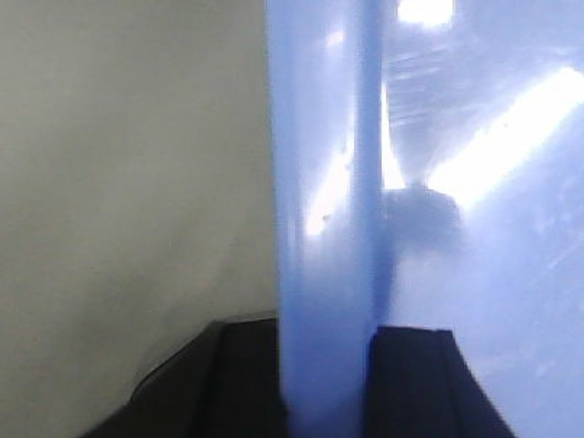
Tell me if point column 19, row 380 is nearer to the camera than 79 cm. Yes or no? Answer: No.
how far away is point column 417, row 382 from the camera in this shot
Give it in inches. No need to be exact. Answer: The camera is separated from point column 417, row 382 by 4 in.
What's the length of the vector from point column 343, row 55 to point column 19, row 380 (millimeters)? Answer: The segment joining point column 343, row 55 and point column 19, row 380 has a length of 1107 mm.
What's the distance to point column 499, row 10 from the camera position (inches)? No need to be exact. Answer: Point column 499, row 10 appears at a camera distance of 5 in.
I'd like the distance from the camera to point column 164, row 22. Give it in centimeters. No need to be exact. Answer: Along the camera's viewing axis, point column 164, row 22 is 100 cm out.
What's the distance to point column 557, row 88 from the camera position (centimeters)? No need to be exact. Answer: The estimated depth of point column 557, row 88 from the camera is 14 cm.
